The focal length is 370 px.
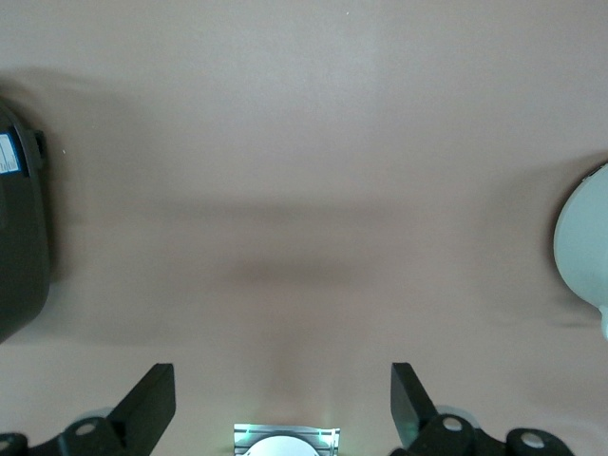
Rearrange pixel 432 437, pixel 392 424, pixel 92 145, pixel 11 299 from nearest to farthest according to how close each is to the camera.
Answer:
pixel 432 437 < pixel 11 299 < pixel 92 145 < pixel 392 424

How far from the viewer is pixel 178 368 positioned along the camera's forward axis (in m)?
0.623

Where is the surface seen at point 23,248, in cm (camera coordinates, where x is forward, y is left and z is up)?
(47.0, 36.6, -2.1)

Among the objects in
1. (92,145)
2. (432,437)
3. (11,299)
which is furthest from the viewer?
(92,145)

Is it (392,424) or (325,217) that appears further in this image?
(392,424)

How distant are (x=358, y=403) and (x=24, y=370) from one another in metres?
0.578

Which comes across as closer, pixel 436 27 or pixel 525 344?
pixel 436 27

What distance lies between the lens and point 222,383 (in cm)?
63.5

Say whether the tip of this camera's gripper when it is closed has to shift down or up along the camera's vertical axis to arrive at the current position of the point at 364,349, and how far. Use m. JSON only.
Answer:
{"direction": "down", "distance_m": 0.135}

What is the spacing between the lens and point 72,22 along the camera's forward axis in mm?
476

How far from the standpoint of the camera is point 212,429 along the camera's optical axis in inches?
26.08

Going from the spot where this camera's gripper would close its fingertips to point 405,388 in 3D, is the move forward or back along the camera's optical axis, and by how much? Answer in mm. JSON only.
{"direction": "back", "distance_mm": 36}

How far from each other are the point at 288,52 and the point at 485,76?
0.897ft

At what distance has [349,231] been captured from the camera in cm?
56.2

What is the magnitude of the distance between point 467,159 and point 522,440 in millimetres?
501

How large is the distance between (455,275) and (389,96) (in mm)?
297

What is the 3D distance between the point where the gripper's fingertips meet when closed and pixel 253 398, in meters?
0.539

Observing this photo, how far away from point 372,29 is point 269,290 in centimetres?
40.3

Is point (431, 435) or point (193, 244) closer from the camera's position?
point (431, 435)

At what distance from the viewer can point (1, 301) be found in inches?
17.32

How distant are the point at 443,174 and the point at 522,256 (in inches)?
7.49

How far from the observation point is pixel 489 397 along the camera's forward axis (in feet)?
2.145

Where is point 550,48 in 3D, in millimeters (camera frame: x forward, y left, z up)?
(495, -330, 249)

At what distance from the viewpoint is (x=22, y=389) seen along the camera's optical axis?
63.3 cm

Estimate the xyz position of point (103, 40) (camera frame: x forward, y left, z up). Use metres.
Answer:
(0.482, 0.270, 0.254)

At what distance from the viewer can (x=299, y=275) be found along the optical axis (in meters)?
0.581

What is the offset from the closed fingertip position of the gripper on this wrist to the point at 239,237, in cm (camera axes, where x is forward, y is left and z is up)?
(39.8, 9.2, 5.3)
